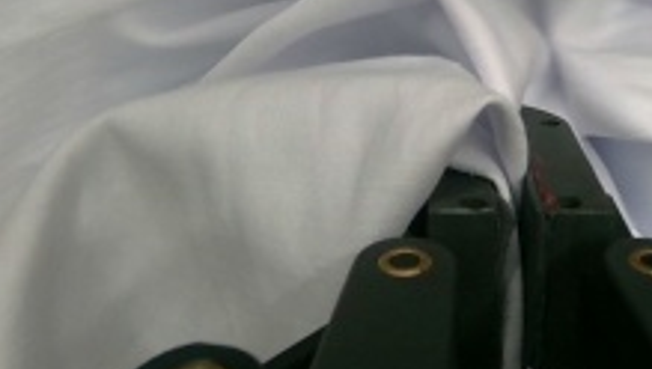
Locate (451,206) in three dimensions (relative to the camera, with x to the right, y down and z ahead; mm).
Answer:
(16, 3, 84)

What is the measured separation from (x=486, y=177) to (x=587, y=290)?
2.4 cm

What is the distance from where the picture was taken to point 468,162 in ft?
0.31

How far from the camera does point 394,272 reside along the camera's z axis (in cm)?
7.3

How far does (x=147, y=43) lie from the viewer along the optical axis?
8.73 inches

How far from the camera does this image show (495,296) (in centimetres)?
8.0

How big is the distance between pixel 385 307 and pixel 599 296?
0.080 feet

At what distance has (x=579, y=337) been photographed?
7.7 centimetres

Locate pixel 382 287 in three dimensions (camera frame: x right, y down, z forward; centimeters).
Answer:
(0.6, 1.1, 7.1)

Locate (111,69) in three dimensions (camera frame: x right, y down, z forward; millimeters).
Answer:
(-68, -38, 221)

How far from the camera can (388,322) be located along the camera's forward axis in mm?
66

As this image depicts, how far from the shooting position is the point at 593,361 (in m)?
0.07

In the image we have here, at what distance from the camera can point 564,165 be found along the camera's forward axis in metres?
0.09

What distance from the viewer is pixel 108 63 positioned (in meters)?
0.22

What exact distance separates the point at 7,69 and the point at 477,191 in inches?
7.30

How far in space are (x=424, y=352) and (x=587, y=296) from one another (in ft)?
0.08
